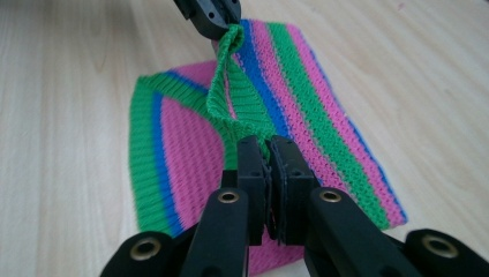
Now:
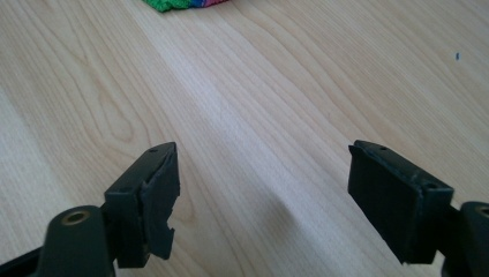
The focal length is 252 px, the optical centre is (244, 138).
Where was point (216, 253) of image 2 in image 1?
out of view
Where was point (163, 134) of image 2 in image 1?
out of view
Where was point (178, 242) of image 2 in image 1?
out of view
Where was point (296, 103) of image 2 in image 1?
out of view
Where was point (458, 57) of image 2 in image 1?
out of view
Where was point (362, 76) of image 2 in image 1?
out of view
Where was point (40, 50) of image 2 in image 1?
out of view
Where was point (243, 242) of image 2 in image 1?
out of view
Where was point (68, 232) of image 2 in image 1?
on the gripper
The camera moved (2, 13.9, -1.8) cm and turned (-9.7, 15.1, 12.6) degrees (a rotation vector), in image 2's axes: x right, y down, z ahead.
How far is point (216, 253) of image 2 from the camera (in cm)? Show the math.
Match in image 1: out of view, so can't triangulate
Depth by eye ≈ 11.6 cm
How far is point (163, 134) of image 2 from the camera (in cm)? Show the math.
Match in image 1: out of view, so can't triangulate
Depth by eye ≈ 13.2 cm
